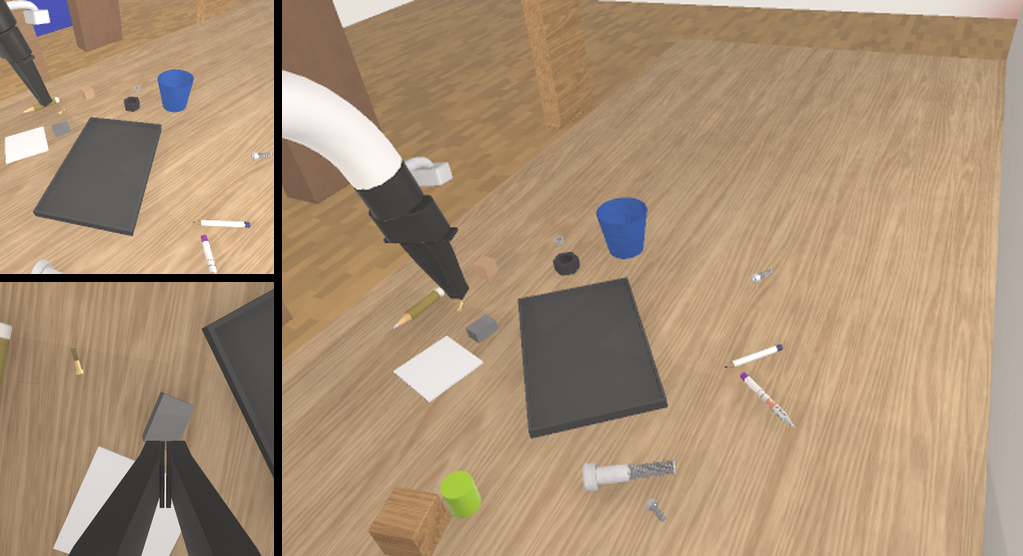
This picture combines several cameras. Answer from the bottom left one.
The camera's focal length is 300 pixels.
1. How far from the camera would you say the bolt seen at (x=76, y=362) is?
21.9 cm
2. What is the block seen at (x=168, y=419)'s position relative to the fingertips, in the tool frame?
right: 0.2 cm; up: 0.1 cm; forward: 6.6 cm
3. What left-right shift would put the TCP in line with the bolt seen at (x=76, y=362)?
left: 6.5 cm
